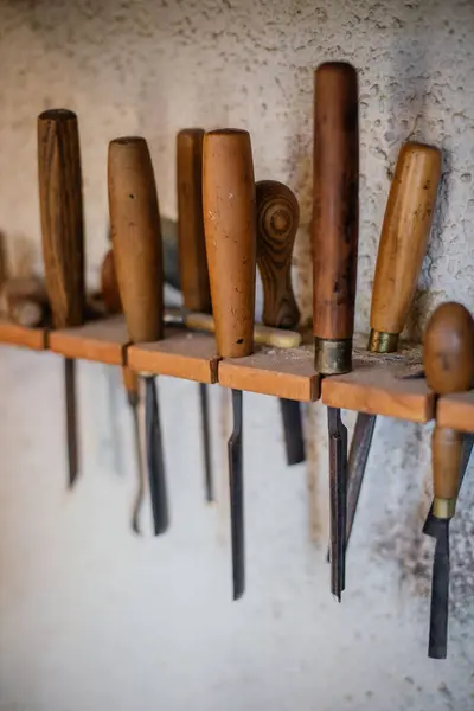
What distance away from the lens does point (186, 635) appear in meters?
0.83

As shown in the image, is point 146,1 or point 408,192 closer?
point 408,192

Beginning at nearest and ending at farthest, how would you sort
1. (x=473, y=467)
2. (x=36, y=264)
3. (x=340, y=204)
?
(x=340, y=204) < (x=473, y=467) < (x=36, y=264)

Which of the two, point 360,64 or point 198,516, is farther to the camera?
point 198,516

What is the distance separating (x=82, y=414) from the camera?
2.72 feet

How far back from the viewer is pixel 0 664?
93cm

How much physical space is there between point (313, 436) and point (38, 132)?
0.31m

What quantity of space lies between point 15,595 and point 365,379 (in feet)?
1.70

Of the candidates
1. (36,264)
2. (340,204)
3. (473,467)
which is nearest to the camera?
(340,204)

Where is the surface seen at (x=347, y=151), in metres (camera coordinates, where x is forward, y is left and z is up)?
(0.52, -0.06, 0.12)

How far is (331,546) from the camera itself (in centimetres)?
63

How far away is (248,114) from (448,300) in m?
0.20

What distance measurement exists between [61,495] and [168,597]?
14 cm

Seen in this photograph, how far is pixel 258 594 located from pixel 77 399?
0.78 ft

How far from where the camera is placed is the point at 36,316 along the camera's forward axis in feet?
2.27

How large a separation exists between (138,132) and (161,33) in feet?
0.25

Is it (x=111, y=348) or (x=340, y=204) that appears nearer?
(x=340, y=204)

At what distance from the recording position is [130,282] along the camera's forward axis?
0.63 meters

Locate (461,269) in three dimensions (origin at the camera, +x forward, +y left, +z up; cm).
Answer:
(61, -15, 6)

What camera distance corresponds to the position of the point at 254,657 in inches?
31.3

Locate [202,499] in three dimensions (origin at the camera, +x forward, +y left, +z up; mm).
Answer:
(790, 31, -127)

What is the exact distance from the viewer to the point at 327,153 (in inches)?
20.3

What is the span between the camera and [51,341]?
684 millimetres
